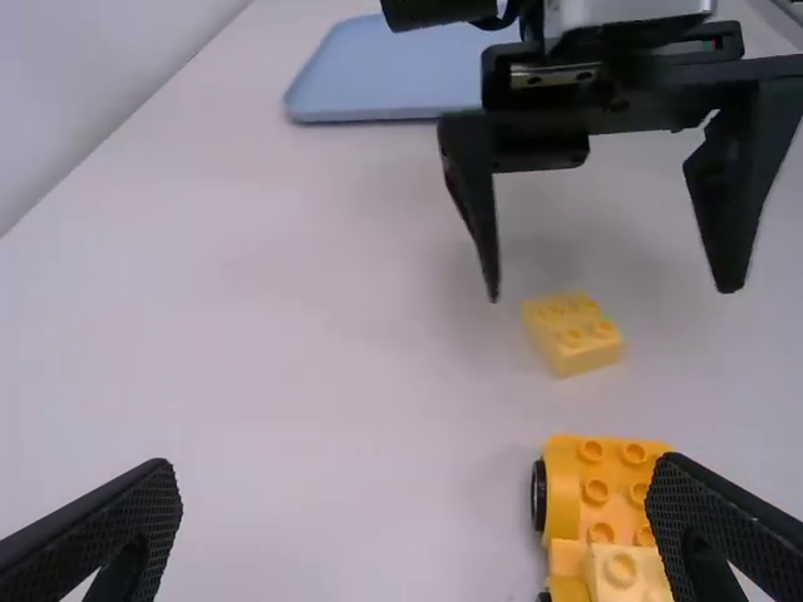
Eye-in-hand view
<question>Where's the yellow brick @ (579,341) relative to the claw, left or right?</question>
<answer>right</answer>
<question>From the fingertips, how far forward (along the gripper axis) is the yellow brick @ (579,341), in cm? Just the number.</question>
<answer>13</answer>
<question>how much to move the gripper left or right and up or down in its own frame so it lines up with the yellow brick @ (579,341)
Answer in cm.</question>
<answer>right by 8 / down by 5</answer>
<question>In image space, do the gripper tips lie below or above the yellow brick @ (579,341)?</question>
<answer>below</answer>
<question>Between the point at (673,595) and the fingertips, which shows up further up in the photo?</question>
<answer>the fingertips</answer>
